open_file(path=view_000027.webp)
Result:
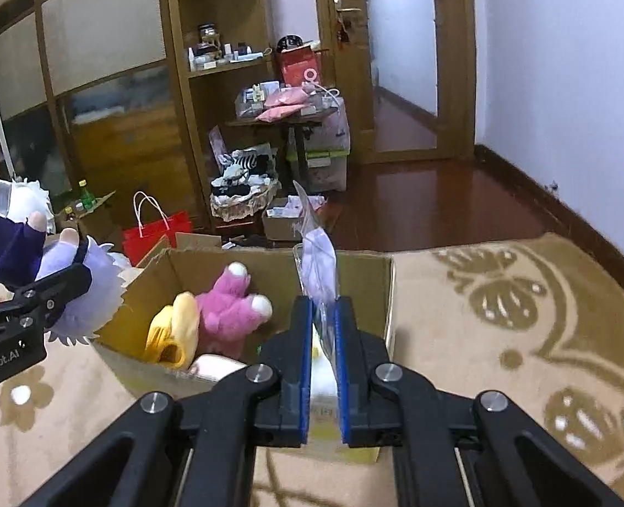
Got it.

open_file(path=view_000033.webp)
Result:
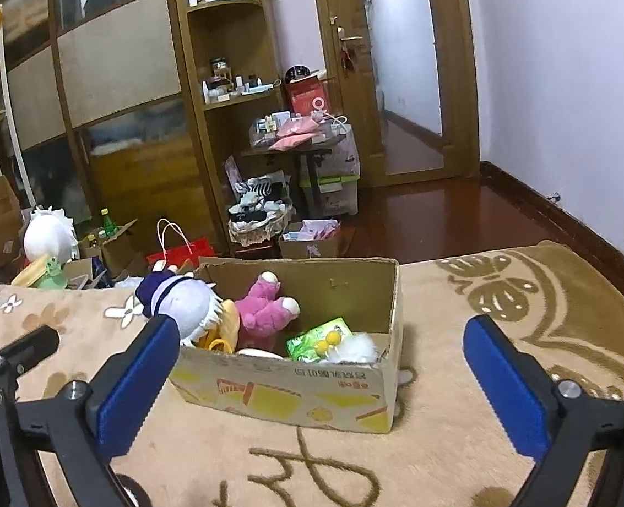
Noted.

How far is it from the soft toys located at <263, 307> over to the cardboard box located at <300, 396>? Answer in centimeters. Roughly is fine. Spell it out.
Twelve centimetres.
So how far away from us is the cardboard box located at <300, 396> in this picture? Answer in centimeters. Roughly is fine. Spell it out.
Twenty-eight centimetres.
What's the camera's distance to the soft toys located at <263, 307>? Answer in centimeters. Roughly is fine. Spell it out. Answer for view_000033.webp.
Thirty-seven centimetres.
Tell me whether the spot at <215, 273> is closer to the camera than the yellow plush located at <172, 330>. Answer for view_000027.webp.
No.
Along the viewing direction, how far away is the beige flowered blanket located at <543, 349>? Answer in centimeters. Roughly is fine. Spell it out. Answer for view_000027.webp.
Twenty-nine centimetres.
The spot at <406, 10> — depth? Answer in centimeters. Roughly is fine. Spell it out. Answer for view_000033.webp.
One hundred fifty-six centimetres.
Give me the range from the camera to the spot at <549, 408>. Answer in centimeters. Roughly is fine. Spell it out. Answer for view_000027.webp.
Twenty-three centimetres.
